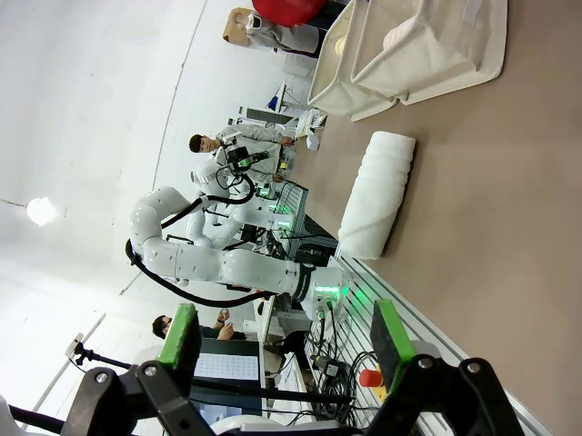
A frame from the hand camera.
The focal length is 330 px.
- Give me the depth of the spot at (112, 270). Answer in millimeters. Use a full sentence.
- The distance between the lens and the spot at (112, 270) is 4816mm.
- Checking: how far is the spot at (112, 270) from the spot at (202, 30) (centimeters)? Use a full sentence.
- A straight line from the spot at (112, 270) to the spot at (202, 30) would be 431.8cm long.
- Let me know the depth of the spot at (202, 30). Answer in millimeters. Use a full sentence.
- From the viewpoint of this photo, the spot at (202, 30) is 4776mm away.
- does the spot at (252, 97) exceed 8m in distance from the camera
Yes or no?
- No.
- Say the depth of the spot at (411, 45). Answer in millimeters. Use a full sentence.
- The z-distance from the camera to the spot at (411, 45) is 349mm.
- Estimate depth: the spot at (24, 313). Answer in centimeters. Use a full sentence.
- From the lens, the spot at (24, 313) is about 304.5cm away.
